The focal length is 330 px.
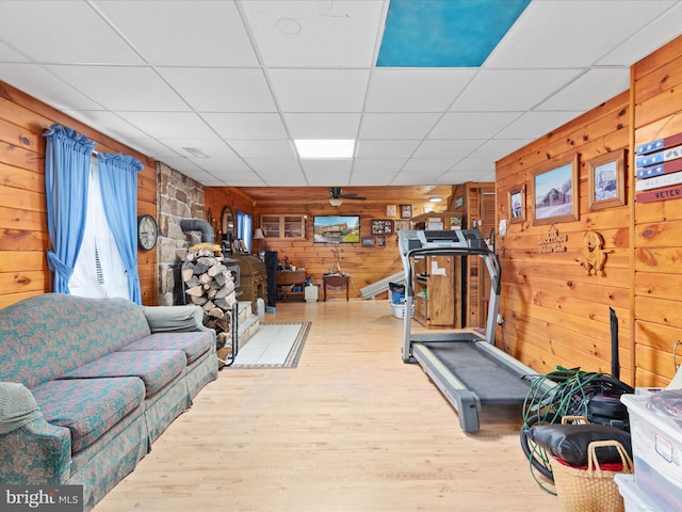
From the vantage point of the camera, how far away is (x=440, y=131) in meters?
3.13

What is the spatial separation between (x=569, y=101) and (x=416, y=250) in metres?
1.89

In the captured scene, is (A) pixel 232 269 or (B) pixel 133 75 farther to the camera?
(A) pixel 232 269

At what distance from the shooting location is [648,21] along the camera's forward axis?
1.64 m

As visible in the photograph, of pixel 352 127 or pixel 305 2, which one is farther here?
pixel 352 127

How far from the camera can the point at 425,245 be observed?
12.5ft

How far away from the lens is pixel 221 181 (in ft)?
17.3

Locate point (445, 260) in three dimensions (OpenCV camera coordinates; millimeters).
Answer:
(1741, 80, 5410)

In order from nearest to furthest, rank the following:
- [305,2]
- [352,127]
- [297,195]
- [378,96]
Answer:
[305,2] → [378,96] → [352,127] → [297,195]

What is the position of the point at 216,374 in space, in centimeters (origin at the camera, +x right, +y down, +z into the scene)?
(-127, 122, 334)

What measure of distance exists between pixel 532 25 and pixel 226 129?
2475mm

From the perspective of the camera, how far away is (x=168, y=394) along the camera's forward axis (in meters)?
2.46

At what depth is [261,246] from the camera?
8.83 m

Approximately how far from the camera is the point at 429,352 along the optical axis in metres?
3.54

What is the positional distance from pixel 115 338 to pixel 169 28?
7.54 ft

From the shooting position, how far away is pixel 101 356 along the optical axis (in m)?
2.46

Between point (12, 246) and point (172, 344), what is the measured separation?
4.22 ft

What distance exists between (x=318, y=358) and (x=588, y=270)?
2860mm

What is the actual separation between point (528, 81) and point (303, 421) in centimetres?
292

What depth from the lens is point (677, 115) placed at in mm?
1822

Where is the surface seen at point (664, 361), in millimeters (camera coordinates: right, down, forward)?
(1884, 611, 1899)

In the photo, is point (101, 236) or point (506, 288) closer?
point (101, 236)

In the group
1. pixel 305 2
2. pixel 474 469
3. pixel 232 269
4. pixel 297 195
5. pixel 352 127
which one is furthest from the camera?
pixel 297 195
